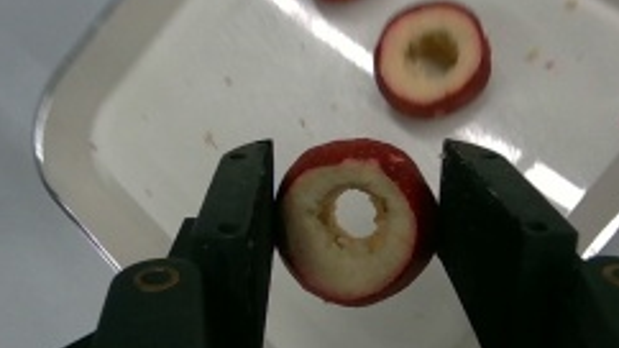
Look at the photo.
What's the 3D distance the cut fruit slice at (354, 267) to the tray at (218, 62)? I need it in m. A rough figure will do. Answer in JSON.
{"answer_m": 0.11}
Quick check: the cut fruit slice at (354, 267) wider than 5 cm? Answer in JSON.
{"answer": false}
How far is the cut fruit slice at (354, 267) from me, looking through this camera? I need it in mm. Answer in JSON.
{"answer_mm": 82}
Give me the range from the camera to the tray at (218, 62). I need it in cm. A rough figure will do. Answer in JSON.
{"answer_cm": 18}
